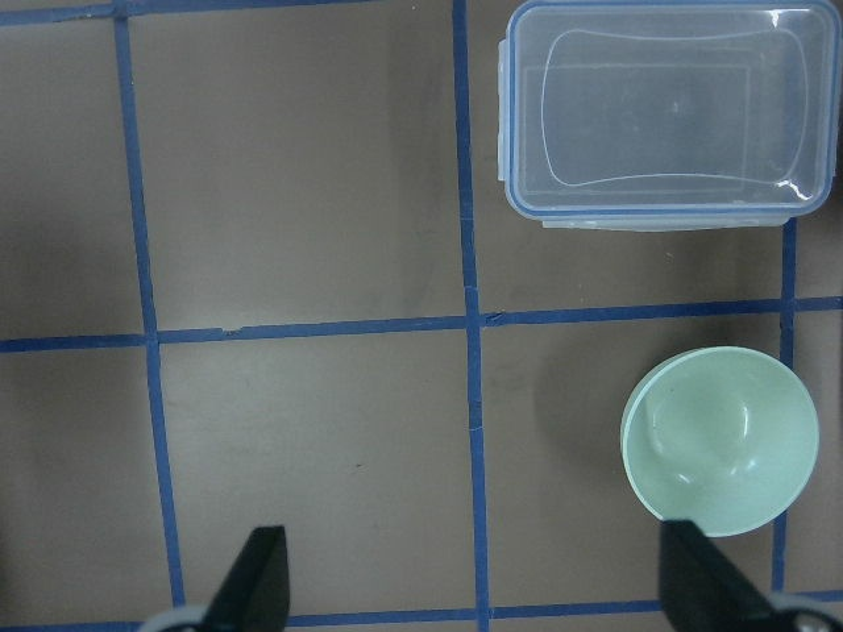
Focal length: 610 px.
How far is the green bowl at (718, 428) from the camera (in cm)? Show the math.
Real span ≈ 13.4 cm
Edge pixels: (710, 347), (730, 535)
Apparent span = √((730 - 710)² + (535 - 347)²) = 189 px
Distance from the camera = focal length · real span / apparent span = 610 · 13.4 / 189 = 43.2 cm
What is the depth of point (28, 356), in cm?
47.2
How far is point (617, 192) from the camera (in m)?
0.377
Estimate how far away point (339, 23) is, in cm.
43.8
